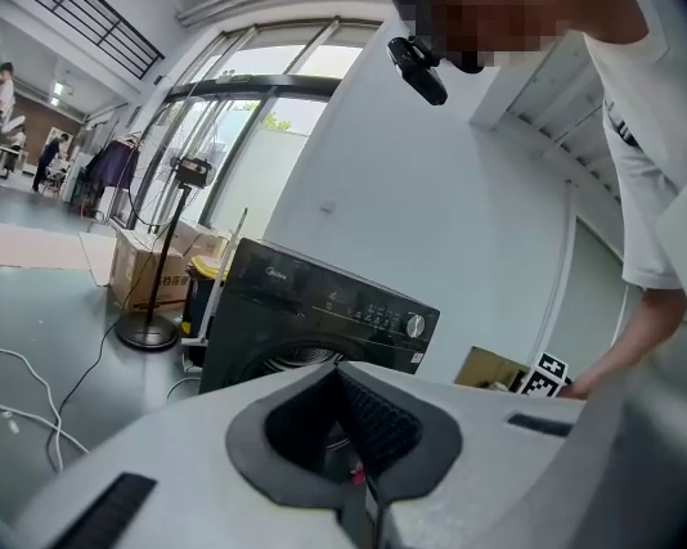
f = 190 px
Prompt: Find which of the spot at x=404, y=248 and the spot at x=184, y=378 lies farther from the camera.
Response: the spot at x=404, y=248

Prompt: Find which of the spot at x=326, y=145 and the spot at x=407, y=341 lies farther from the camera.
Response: the spot at x=326, y=145

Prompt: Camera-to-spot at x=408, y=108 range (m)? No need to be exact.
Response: 1.3 meters

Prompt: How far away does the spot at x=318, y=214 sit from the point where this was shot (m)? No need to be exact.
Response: 1.3 meters

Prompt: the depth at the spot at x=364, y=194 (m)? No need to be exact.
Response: 1.3 meters

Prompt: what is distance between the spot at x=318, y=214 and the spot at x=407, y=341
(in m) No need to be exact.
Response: 1.1 meters

